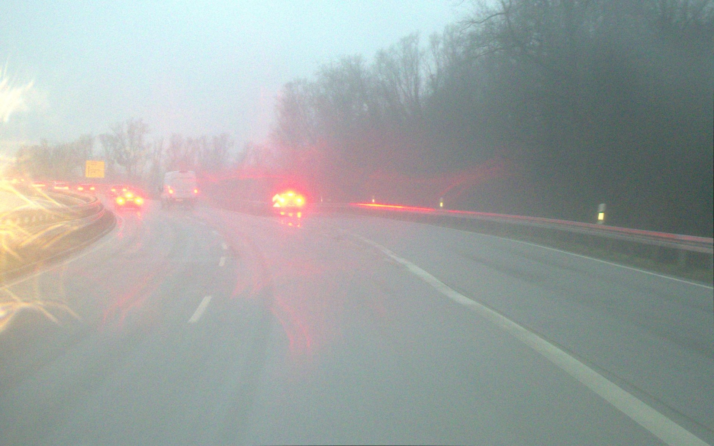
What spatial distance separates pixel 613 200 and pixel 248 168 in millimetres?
42395

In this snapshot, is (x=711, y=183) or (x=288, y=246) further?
(x=288, y=246)

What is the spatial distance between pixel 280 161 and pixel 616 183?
41.9 metres

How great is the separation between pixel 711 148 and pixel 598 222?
3.79 metres

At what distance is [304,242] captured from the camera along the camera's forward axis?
74.0 metres

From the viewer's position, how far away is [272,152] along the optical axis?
7382 cm

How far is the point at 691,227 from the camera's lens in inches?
1493

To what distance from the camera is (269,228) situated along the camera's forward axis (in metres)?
74.0

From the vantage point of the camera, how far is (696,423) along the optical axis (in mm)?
8542

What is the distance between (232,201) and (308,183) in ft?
14.9

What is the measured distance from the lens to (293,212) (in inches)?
2916

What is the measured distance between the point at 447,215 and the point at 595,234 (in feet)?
91.0

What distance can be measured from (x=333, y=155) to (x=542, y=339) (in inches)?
2391

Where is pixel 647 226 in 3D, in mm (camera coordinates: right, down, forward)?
(7678, 202, 33444)

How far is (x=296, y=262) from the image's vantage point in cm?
7403

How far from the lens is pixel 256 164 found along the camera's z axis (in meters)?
73.9

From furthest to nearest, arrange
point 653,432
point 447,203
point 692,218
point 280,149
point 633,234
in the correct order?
point 280,149 → point 447,203 → point 692,218 → point 633,234 → point 653,432

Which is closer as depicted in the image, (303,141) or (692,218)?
(692,218)

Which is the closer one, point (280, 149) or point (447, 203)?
point (447, 203)

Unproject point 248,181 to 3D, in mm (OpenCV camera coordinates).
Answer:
(-6172, -2144, 73835)

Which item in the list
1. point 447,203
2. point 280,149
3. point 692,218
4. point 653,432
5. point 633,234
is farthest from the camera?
point 280,149

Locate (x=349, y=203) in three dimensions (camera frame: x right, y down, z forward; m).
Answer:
(-0.31, -0.84, 74.15)

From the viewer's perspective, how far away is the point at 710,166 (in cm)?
3447
